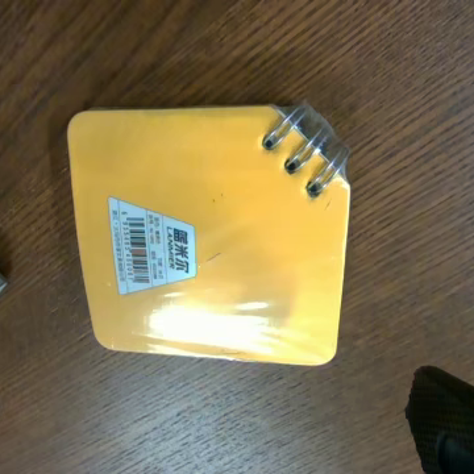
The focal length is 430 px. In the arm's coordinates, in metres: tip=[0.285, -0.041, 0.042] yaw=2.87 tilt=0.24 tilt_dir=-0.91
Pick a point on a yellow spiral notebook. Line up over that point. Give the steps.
Yellow spiral notebook: pixel (212, 191)
Where the gripper would land: (228, 309)
Offset right in the picture ~ -0.005 m
Offset up in the picture ~ 0.037 m
Picture right, in the arm's axes = (cos(yaw), sin(yaw)) = (cos(2.87), sin(2.87)) = (-0.963, 0.268)
Picture up, in the arm's axes = (-sin(yaw), cos(yaw)) = (-0.268, -0.963)
Move = offset right * picture right + offset up * picture up = -0.005 * (-0.963, 0.268) + 0.037 * (-0.268, -0.963) = (-0.005, -0.037) m
New position = tip + move = (0.285, -0.041) + (-0.005, -0.037) = (0.280, -0.078) m
Length of the move = sqrt((-0.005)**2 + (-0.037)**2) = 0.037 m
Already lined up (within 0.02 m)? 0.037 >= 0.02, so no
